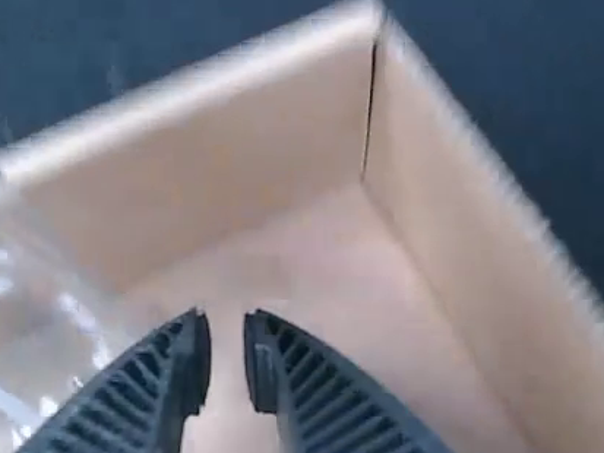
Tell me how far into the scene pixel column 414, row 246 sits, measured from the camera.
Its depth is about 6.8 inches.
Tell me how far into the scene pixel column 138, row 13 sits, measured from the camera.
Its depth is about 8.3 inches.
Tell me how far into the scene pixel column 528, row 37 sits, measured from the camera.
Its depth is about 7.9 inches.
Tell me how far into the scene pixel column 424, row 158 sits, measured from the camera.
Its depth is about 5.6 inches.
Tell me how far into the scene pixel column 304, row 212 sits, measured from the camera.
Its depth is about 7.4 inches.
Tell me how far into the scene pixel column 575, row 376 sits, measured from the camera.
Its depth is about 4.8 inches.
